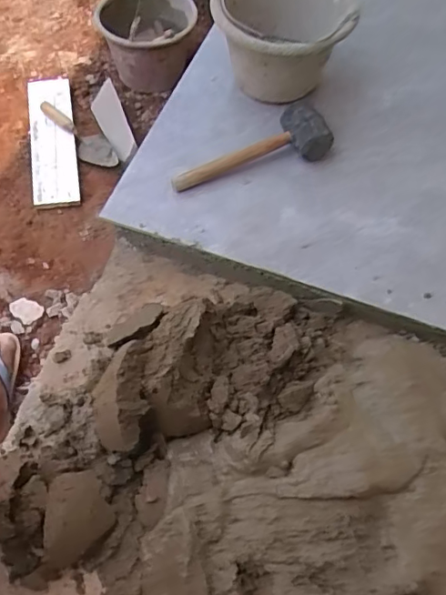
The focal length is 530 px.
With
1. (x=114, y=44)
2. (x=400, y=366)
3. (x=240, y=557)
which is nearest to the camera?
(x=240, y=557)

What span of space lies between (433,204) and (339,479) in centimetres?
53.1

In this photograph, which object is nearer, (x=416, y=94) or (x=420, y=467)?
(x=420, y=467)

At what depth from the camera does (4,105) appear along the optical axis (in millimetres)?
1629

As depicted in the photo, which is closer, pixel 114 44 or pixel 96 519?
pixel 96 519

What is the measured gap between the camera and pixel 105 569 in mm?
688

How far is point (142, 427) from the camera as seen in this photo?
732 mm

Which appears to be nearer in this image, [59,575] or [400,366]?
[59,575]

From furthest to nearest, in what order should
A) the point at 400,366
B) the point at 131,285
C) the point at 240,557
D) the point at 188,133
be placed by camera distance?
the point at 188,133 → the point at 131,285 → the point at 400,366 → the point at 240,557

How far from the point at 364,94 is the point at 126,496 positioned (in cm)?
88.5

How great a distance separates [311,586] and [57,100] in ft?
4.77

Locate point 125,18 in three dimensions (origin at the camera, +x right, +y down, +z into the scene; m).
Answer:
(-0.281, -0.800, 1.533)

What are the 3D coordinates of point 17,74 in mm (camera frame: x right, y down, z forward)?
(-664, -721, 1709)

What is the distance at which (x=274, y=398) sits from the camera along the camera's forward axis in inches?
30.36

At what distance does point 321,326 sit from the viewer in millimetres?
877

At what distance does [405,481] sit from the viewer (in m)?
0.71

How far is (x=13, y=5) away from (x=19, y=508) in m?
1.75

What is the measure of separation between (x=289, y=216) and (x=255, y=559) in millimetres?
550

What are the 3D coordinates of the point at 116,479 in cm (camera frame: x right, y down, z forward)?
(-14.7, 25.2, 72.3)

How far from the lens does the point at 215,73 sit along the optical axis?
1.11 m

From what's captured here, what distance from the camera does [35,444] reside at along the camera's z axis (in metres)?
0.76

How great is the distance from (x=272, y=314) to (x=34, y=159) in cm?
98.8

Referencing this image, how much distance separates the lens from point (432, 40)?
3.739 ft
